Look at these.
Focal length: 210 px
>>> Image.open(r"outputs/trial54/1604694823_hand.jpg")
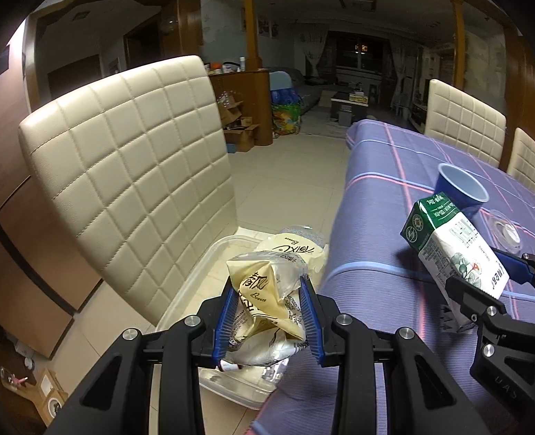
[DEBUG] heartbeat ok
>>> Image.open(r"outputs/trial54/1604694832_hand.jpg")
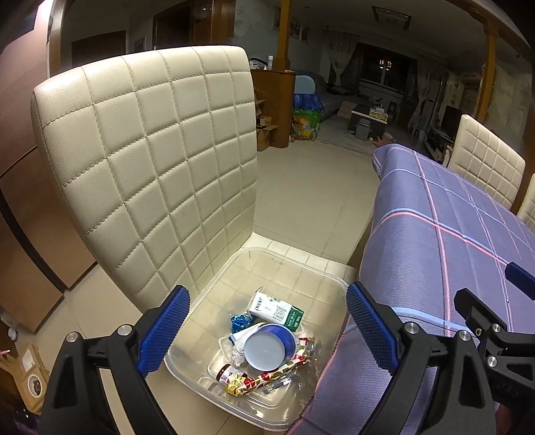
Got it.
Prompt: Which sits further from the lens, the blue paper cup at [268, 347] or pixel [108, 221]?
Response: the blue paper cup at [268, 347]

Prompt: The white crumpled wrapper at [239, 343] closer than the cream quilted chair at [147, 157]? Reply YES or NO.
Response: NO

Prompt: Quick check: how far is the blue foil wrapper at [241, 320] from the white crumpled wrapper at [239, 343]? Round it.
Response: 6 centimetres

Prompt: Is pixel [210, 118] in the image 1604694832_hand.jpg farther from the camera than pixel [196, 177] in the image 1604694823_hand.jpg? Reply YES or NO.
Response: NO

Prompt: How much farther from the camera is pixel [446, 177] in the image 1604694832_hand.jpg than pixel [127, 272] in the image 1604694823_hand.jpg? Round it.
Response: 12 centimetres

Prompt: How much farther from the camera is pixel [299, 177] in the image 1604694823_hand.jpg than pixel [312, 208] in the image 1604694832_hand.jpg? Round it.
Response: 25 centimetres

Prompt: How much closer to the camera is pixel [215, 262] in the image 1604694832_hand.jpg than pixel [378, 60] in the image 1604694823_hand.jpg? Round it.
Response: 334 centimetres

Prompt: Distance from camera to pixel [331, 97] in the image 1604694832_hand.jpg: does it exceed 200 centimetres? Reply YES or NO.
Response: YES

